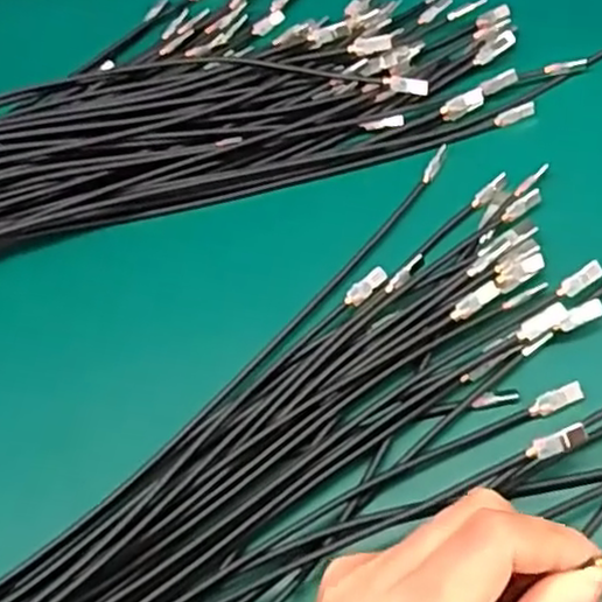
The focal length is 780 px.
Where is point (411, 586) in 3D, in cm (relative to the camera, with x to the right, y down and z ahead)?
(3.0, 7.3, 21.6)

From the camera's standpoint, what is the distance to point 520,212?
1.242 feet

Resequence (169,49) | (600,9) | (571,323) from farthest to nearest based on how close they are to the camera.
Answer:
1. (169,49)
2. (600,9)
3. (571,323)

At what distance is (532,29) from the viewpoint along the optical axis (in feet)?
1.404

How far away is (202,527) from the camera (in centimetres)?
35.5

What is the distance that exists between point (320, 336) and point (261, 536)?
0.284 ft

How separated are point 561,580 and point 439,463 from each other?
12.4 centimetres

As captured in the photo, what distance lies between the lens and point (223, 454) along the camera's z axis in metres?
0.362

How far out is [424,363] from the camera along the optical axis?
0.361 m

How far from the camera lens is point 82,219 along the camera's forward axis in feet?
1.458

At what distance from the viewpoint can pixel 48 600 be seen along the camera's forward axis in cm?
35.5

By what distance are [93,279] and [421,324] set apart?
0.600 ft

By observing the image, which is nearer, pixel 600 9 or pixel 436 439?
pixel 436 439

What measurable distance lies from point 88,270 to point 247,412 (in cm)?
13.4

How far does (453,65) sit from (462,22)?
0.030 m

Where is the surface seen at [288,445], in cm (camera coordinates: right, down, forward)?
(-0.3, 6.0, 36.1)

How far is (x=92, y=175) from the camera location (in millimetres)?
442

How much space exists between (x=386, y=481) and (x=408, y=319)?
0.233ft

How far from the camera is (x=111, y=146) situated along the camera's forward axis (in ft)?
1.445

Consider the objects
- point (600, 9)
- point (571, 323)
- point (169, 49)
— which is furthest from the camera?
point (169, 49)

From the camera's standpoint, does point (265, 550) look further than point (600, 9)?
No

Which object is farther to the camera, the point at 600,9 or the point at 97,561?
the point at 600,9

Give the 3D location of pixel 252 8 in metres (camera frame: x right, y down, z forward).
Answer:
(-0.031, -0.186, 0.491)
